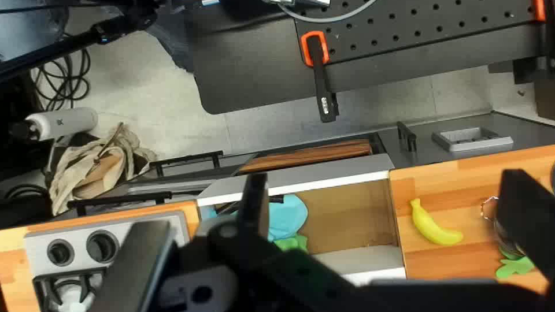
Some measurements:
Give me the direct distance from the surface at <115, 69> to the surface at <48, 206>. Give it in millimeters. Approximately 493 millimeters.
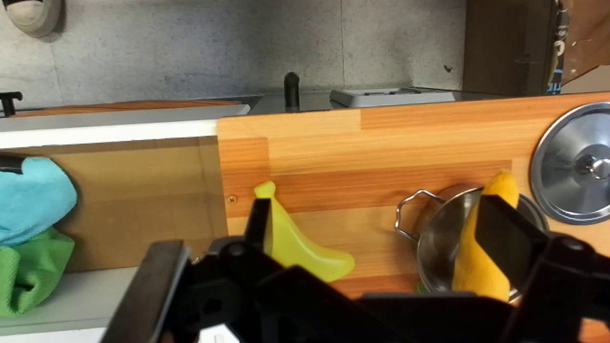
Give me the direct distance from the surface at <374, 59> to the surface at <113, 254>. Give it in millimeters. Approximately 698 millimeters.
